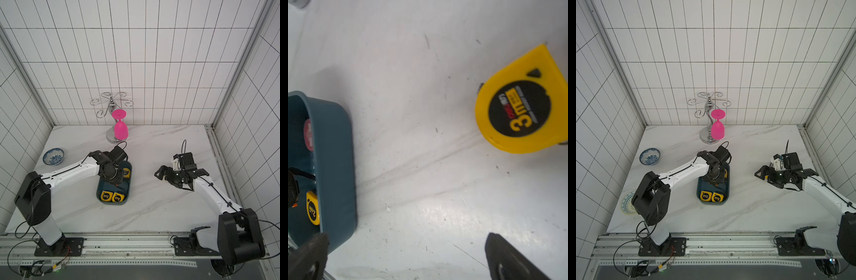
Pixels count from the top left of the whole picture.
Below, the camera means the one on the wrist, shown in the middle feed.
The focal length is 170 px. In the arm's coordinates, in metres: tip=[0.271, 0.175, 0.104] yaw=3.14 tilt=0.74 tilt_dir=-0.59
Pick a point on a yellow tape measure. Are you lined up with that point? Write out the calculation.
Yellow tape measure: at (530, 102)
Spot straight below the gripper: (461, 196)
Gap right in the image ≈ 0.052 m
Gap up in the image ≈ 0.077 m
Image right, in the arm's axes = (cos(yaw), sin(yaw)) = (cos(3.14), sin(3.14)) = (-1.000, 0.002)
Image up, in the arm's axes = (-sin(yaw), cos(yaw)) = (-0.002, -1.000)
Move = gap right * image right + gap up * image up = 0.052 * (-1.000, 0.002) + 0.077 * (-0.002, -1.000) = (-0.052, -0.077) m
Goal = tip + move = (0.271, 0.175) + (-0.052, -0.077) = (0.219, 0.098) m
Distance to move = sqrt((-0.052)^2 + (-0.077)^2) = 0.093 m
Lined up (within 0.02 m)? 0.093 >= 0.02, so no
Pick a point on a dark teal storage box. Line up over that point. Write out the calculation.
Dark teal storage box: at (335, 159)
Spot straight below the gripper: (461, 196)
Gap right in the image ≈ -0.171 m
Gap up in the image ≈ 0.024 m
Image right, in the arm's axes = (cos(yaw), sin(yaw)) = (cos(3.14), sin(3.14)) = (-1.000, 0.002)
Image up, in the arm's axes = (-sin(yaw), cos(yaw)) = (-0.002, -1.000)
Move = gap right * image right + gap up * image up = -0.171 * (-1.000, 0.002) + 0.024 * (-0.002, -1.000) = (0.171, -0.024) m
Goal = tip + move = (0.271, 0.175) + (0.171, -0.024) = (0.442, 0.151) m
Distance to move = sqrt(0.171^2 + (-0.024)^2) = 0.173 m
Lined up before the move (within 0.02 m)? 0.173 >= 0.02, so no
